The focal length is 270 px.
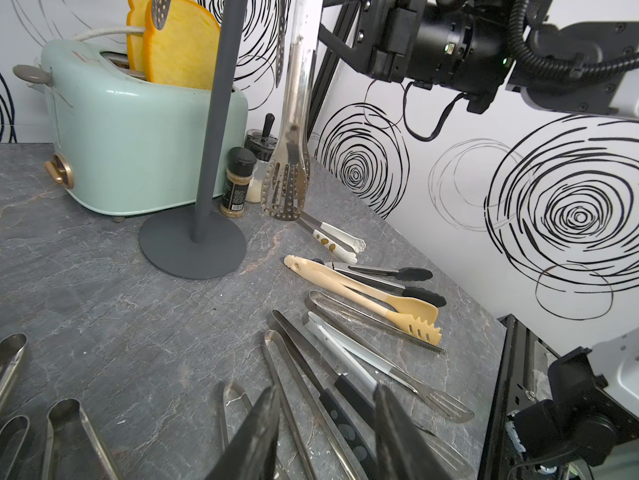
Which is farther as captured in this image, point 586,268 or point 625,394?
point 586,268

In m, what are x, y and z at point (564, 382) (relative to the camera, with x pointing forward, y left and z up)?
(0.316, -0.297, -0.161)

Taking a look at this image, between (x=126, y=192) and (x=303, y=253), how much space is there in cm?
26.4

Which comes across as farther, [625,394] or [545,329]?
[545,329]

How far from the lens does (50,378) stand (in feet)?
0.753

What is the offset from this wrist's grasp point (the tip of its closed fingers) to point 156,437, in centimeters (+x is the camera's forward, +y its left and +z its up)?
(13.5, 14.1, -10.6)

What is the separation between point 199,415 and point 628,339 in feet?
1.492

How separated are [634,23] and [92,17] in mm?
619

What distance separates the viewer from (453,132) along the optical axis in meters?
0.609

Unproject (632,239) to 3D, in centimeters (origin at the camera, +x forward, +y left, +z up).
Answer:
(47.3, -56.9, 0.1)

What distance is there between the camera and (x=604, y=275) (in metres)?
0.507

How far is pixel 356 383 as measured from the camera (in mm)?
338

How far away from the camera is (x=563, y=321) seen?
1.846ft

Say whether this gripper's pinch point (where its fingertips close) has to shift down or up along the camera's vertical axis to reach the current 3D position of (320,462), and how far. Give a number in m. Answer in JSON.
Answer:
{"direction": "down", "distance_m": 0.155}

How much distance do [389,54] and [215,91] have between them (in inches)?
6.71

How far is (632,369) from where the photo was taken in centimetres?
26.7

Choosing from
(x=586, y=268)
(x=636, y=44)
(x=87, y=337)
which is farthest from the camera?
(x=586, y=268)

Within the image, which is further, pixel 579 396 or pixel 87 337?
pixel 579 396

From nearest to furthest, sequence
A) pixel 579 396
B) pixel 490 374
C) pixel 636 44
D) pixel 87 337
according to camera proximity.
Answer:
pixel 636 44 → pixel 87 337 → pixel 579 396 → pixel 490 374

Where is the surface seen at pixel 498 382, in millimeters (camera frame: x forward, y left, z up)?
(446, -305, -227)

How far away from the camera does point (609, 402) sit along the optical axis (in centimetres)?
27.9

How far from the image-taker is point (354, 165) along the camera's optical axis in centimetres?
79.0

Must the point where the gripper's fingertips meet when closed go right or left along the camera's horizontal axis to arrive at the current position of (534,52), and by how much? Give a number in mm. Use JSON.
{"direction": "right", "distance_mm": 177}

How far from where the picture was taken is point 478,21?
0.786 ft

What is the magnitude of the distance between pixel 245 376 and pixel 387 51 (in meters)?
0.328

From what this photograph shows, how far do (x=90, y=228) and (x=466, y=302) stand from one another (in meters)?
0.674

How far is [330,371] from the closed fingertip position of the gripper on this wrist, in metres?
0.245
